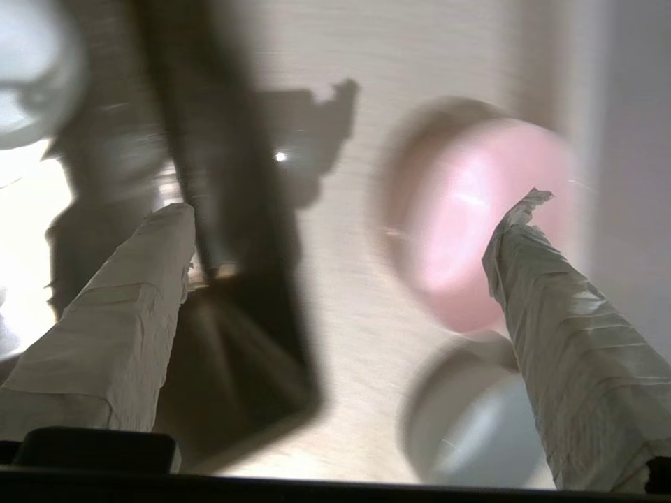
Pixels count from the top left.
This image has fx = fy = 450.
Input: I want to know how far the surface at (22, 335) is from the camera. Round it.
Output: The depth is 14 inches.
Input: How far away from the viewer does the surface at (304, 462) sit? Round it.
Output: I'd say 11 inches.
Input: Estimate depth: the surface at (331, 465). Round it.
Output: Maybe 12 inches.
Input: Range to the surface at (321, 402)? Round it.
Output: 12 inches, roughly.
Input: Does the surface at (278, 469) lie beyond 20 inches of the camera? Answer yes or no.
Output: no
